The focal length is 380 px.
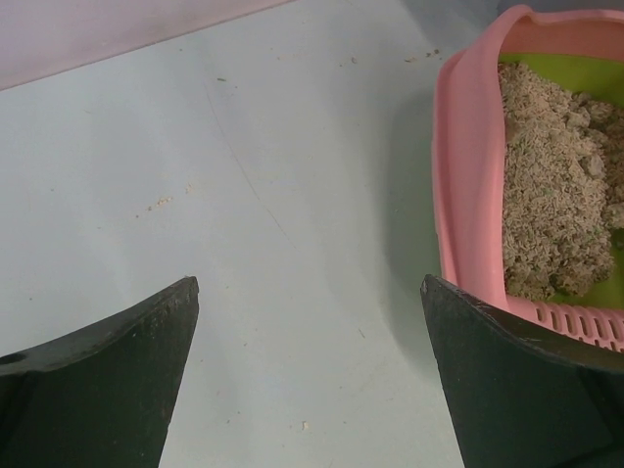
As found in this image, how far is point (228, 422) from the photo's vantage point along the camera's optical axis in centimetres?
35.7

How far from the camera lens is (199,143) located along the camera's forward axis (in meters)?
0.47

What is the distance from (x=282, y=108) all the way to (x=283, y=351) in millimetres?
298

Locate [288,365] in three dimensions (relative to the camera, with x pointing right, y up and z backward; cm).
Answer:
(-2.3, -13.0, -37.6)

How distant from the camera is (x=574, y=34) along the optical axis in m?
0.38

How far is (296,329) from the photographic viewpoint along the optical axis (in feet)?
1.27

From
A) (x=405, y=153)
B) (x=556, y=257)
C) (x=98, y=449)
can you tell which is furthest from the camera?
(x=405, y=153)

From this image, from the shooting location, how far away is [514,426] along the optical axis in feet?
0.27

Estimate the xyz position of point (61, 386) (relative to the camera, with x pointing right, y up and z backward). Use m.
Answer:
(-0.046, -0.028, -0.070)

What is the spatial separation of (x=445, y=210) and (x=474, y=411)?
0.26 meters

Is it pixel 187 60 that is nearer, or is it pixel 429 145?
pixel 429 145

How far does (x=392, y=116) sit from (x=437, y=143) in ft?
0.42

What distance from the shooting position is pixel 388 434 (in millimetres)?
355

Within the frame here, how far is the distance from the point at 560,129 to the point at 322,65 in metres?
0.30

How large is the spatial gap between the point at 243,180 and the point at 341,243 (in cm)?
13.7

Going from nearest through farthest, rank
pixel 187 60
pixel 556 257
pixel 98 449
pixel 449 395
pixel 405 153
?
1. pixel 98 449
2. pixel 449 395
3. pixel 556 257
4. pixel 405 153
5. pixel 187 60

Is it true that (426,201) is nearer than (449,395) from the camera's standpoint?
No

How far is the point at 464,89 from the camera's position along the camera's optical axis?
354 millimetres

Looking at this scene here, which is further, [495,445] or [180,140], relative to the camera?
[180,140]

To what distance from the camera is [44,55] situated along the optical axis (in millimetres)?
486

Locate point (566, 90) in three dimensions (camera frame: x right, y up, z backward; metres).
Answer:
(0.304, 0.171, -0.451)

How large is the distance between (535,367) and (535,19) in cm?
39.3

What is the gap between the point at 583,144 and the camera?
432mm
